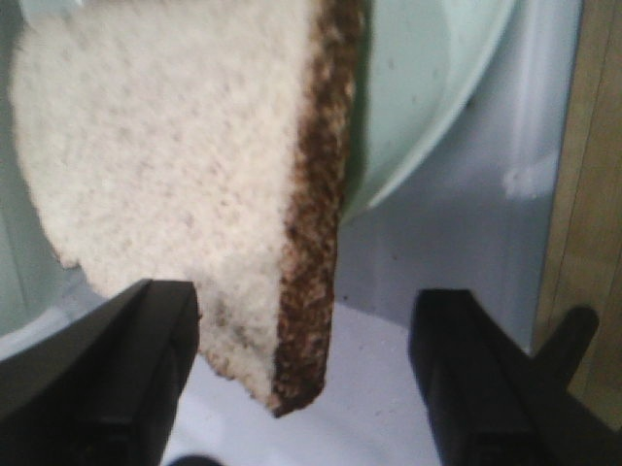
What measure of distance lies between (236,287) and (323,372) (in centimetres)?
3.0

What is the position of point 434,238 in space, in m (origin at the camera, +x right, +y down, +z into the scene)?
(0.033, 0.007, 0.126)

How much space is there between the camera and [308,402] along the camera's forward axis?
11.6 cm

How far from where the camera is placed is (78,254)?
7.00 inches

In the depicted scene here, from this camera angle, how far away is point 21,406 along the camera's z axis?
6.3 centimetres

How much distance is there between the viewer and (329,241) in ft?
0.353

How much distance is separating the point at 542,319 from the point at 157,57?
5.37 inches

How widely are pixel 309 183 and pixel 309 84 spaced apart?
20 millimetres

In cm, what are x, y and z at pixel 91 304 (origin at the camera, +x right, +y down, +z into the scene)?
(-12.8, 5.4, 27.9)

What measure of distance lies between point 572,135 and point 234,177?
0.077 meters

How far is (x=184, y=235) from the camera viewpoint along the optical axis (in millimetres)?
136

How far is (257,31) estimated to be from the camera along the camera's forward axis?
4.14 inches

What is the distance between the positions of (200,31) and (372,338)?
102 mm

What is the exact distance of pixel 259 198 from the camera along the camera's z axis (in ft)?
0.364

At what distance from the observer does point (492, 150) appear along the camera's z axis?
0.111 meters

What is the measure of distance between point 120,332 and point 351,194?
0.061 meters

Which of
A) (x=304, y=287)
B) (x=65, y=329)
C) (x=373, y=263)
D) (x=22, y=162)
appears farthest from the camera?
(x=22, y=162)

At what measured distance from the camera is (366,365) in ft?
0.513

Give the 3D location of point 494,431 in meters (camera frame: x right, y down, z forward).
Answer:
(0.027, 0.032, 0.071)

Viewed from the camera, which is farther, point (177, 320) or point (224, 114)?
point (224, 114)

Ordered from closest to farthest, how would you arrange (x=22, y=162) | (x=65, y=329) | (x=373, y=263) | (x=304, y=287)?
1. (x=65, y=329)
2. (x=304, y=287)
3. (x=373, y=263)
4. (x=22, y=162)

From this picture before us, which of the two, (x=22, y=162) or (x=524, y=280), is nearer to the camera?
(x=524, y=280)

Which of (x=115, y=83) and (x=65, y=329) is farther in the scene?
(x=115, y=83)
